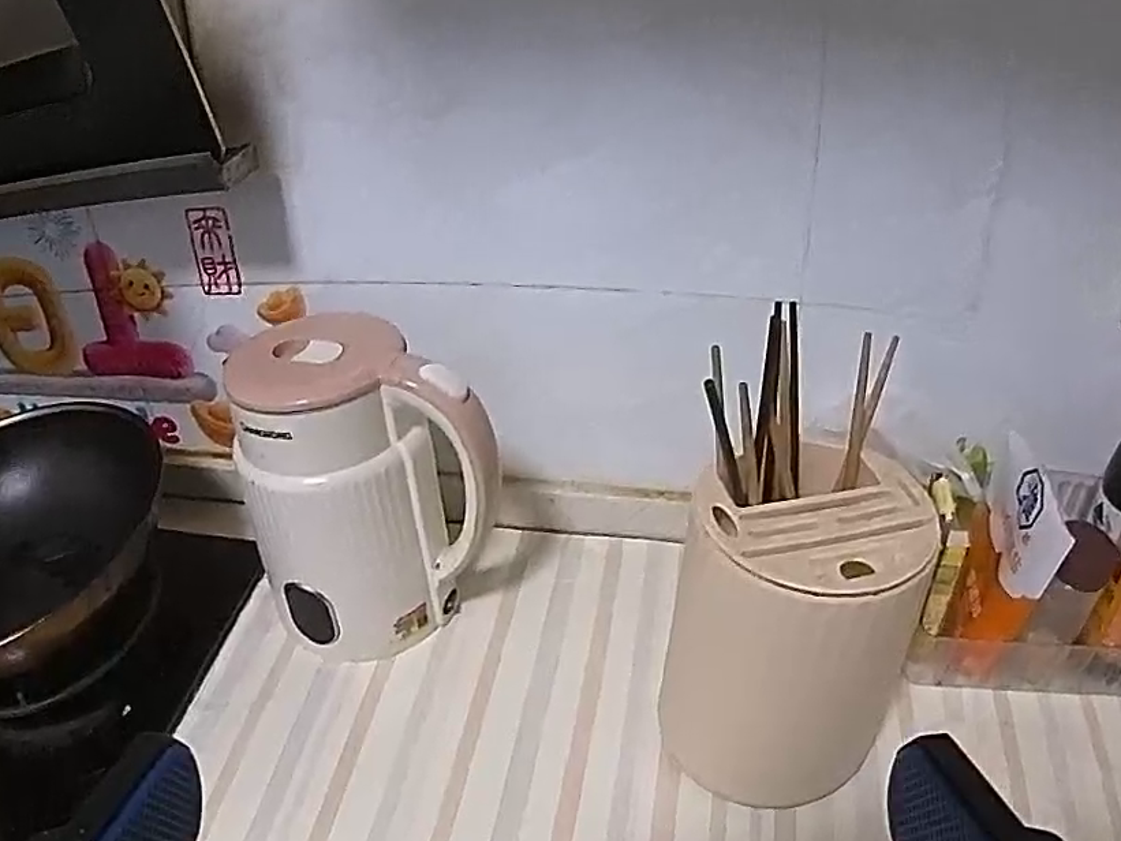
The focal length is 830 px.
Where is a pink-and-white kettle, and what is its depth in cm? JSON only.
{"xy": [362, 504], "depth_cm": 51.7}
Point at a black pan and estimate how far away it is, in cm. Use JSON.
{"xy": [7, 530], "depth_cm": 60.5}
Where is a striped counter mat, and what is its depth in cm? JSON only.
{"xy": [451, 796], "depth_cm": 51.0}
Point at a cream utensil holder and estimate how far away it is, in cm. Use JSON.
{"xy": [787, 625], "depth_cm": 39.2}
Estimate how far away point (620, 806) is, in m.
0.502
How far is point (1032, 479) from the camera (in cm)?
46.7
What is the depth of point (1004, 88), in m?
0.415
